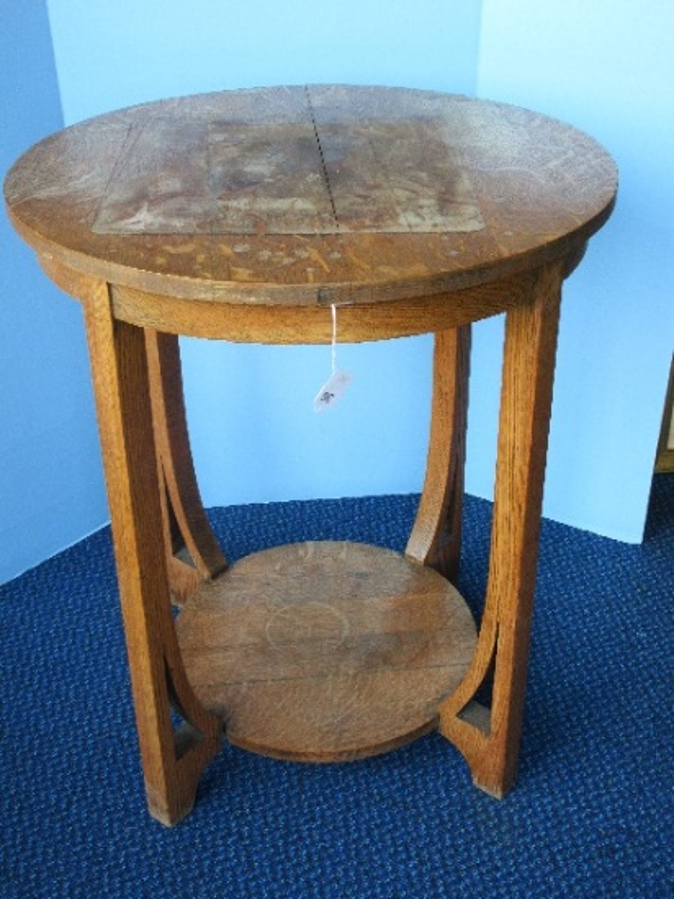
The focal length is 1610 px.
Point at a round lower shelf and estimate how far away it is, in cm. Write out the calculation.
Position in the image: (324, 651)
Edges: (184, 654), (475, 644)
Span in the image = √((475 - 184)² + (654 - 644)²) = 291 px
Actual span ≈ 39.1 cm
Depth = focal length × actual span / span in the image = 1610 × 39.1 / 291 = 216.3 cm
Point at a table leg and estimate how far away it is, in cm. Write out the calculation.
Position in the image: (143, 563)
Edges: (103, 283), (177, 818)
Span in the image = √((177 - 103)² + (818 - 283)²) = 540 px
Actual span ≈ 59.7 cm
Depth = focal length × actual span / span in the image = 1610 × 59.7 / 540 = 178.0 cm
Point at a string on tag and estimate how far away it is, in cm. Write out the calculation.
Position in the image: (336, 375)
Edges: (329, 407), (336, 306)
Span in the image = √((336 - 329)² + (407 - 306)²) = 101 px
Actual span ≈ 10.3 cm
Depth = focal length × actual span / span in the image = 1610 × 10.3 / 101 = 164.2 cm
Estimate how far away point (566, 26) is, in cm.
216.6
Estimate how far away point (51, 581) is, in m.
2.430
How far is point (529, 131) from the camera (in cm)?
190.4
